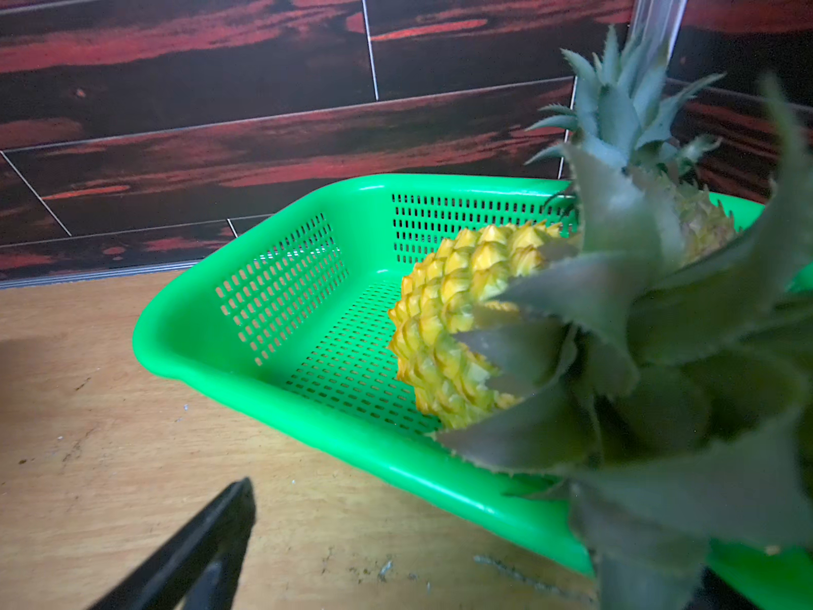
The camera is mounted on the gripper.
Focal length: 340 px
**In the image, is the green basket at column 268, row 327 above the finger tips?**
Yes.

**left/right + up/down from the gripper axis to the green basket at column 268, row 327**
Left 12.3 cm / down 5.5 cm.

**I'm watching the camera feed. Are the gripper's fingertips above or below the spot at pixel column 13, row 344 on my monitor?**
Below.

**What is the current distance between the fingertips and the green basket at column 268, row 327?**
22.5 cm.

